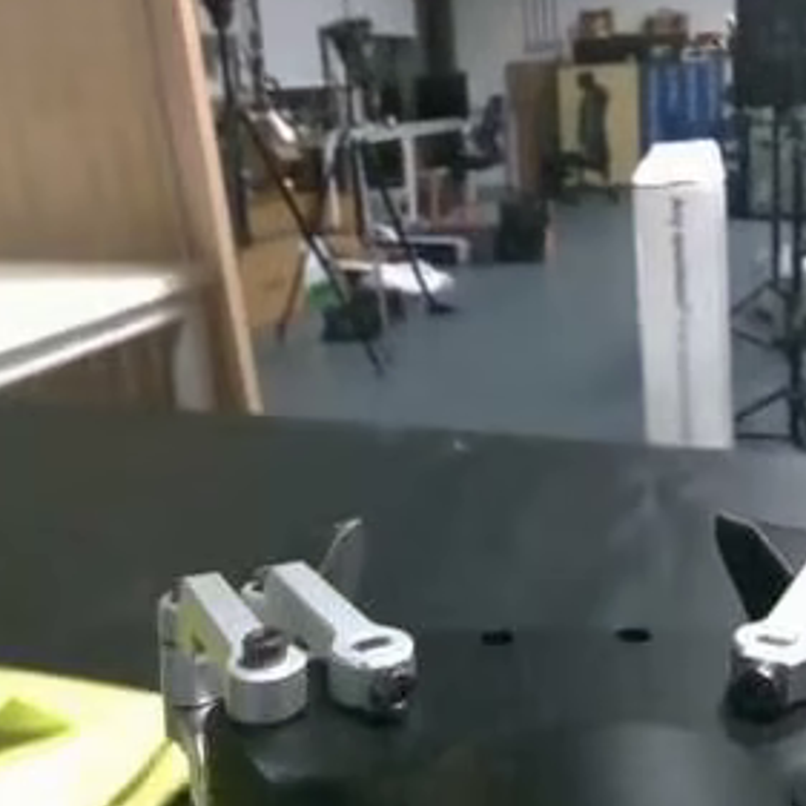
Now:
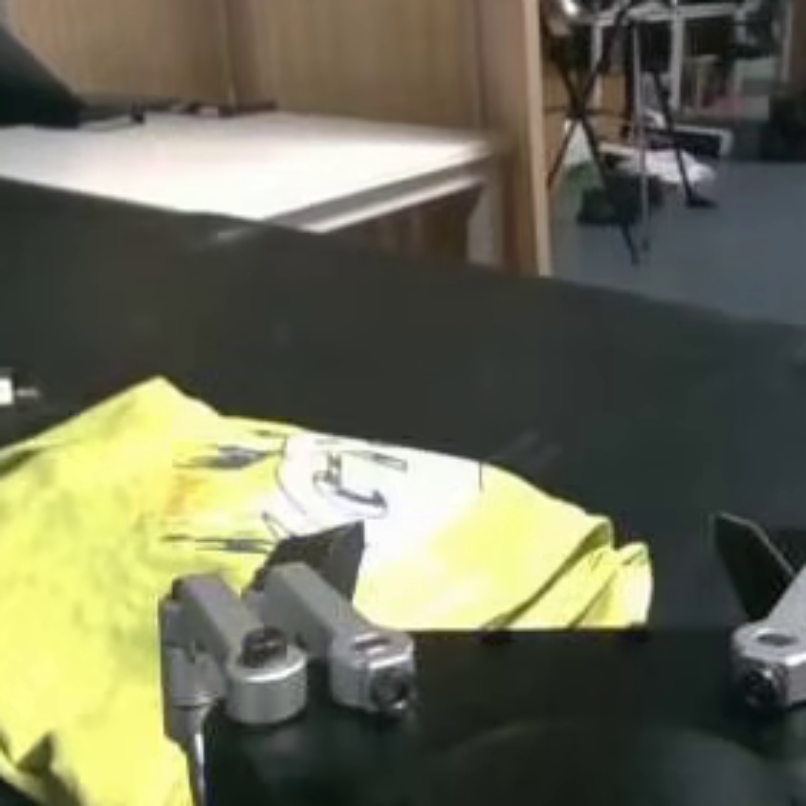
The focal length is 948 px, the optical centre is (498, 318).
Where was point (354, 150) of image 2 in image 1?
[36, 295]
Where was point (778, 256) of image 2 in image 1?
[517, 353]
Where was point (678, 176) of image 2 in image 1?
[417, 286]
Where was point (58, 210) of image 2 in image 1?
out of view
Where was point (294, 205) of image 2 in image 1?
out of view
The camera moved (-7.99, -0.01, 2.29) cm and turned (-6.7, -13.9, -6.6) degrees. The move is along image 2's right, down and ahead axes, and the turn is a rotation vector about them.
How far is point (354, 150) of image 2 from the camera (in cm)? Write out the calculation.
Same point in image 1: (36, 295)
Lens distortion: small
With the camera's turn undone = (36, 295) rotated by (6.7, 13.9, 6.6) degrees = (302, 152)
Disparity in x = 302 - 354 = -52 px
Pixels from centre = 302 - 498 = -196 px
Depth = (focal length * move right - pixels from centre * move ahead) / disparity = (948 * (-7.99) - (-196) * 2.29) / (-52) = (-7574.52 - (-448.84)) / (-52) = -7125.68 / (-52) = 137.0 cm
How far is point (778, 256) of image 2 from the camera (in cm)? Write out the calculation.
Same point in image 1: (517, 353)
Lens distortion: small
With the camera's turn undone = (517, 353) rotated by (6.7, 13.9, 6.6) degrees = (755, 257)
Disparity in x = 755 - 778 = -23 px
Pixels from centre = 755 - 498 = 257 px
Depth = (focal length * move right - pixels from centre * move ahead) / disparity = (948 * (-7.99) - 257 * 2.29) / (-23) = (-7574.52 - 588.53) / (-23) = -8163.05 / (-23) = 354.9 cm
